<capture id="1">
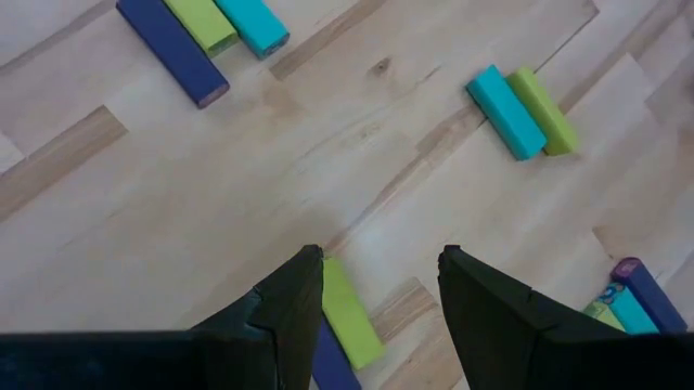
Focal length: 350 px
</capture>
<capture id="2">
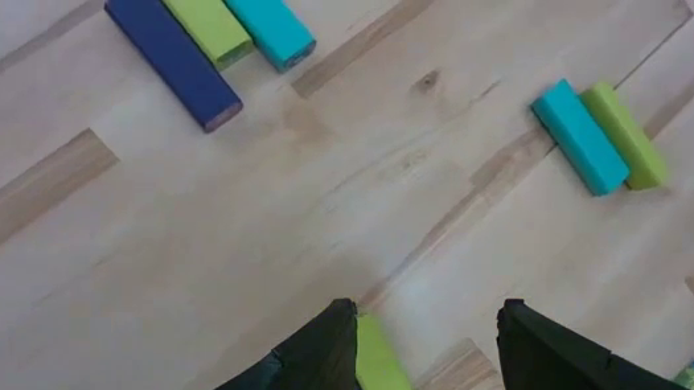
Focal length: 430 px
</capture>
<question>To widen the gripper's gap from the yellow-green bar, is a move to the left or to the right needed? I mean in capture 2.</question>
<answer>right</answer>
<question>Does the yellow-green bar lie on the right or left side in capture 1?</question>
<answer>left</answer>
